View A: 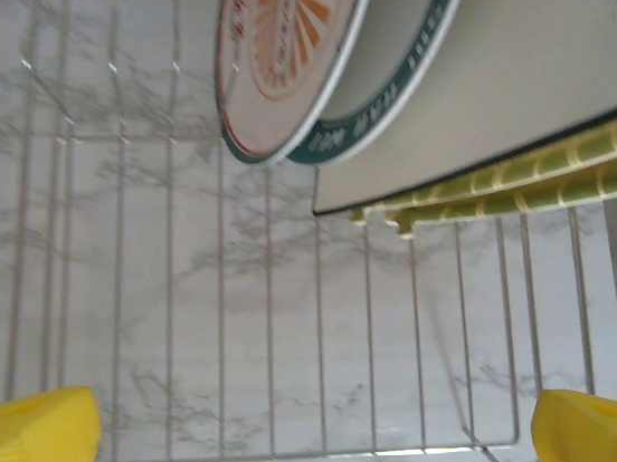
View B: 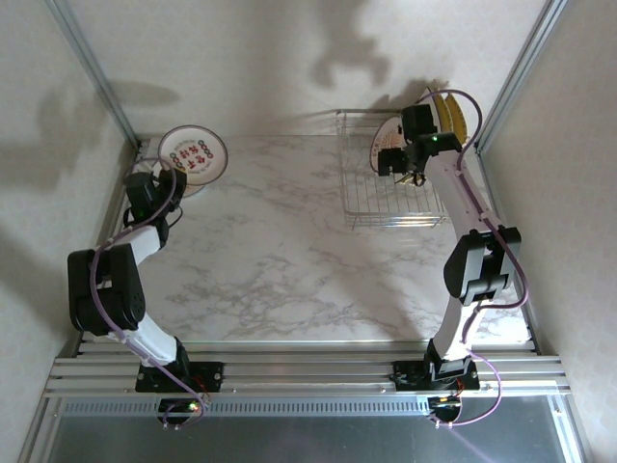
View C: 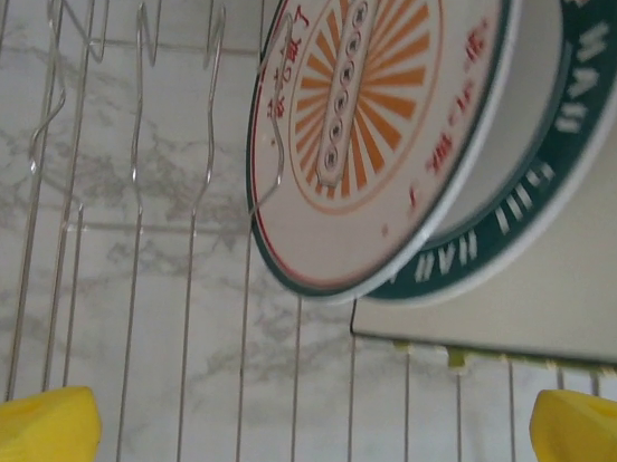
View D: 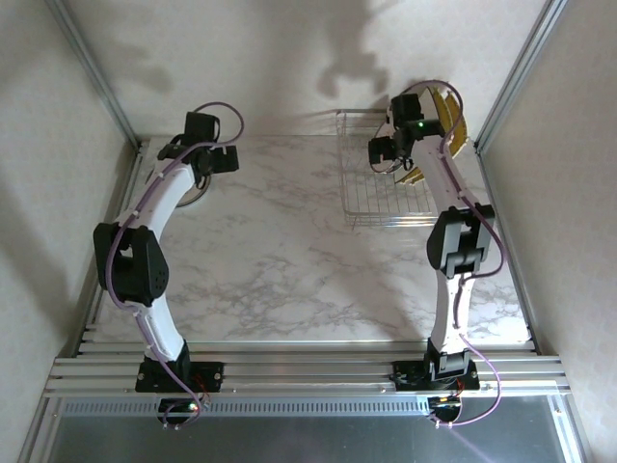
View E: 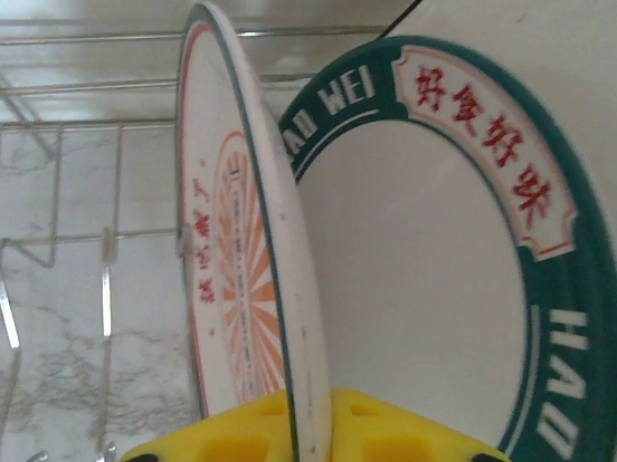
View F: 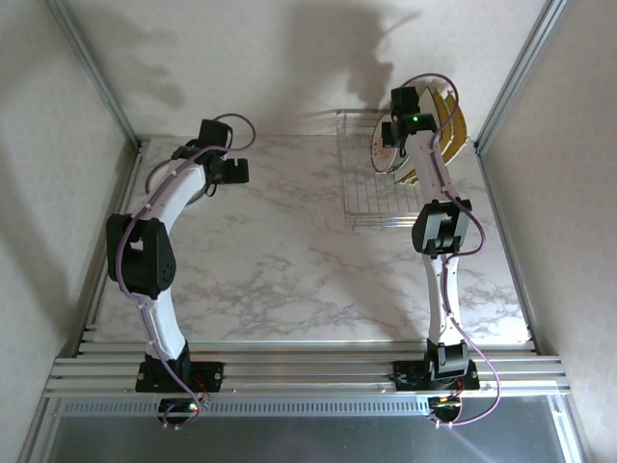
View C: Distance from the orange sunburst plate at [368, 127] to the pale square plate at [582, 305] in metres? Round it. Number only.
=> 0.10
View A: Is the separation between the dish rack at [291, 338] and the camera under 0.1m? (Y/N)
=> N
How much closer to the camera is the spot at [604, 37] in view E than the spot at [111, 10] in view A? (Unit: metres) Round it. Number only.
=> 0.21
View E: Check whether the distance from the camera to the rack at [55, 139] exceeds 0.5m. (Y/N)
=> N
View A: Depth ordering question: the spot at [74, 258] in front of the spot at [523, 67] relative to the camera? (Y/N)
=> N
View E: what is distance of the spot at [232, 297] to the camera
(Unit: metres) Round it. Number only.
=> 0.16
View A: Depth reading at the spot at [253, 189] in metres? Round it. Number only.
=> 0.30
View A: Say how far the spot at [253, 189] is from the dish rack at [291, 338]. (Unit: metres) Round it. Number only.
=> 0.10
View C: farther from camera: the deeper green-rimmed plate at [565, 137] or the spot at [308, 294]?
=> spot at [308, 294]
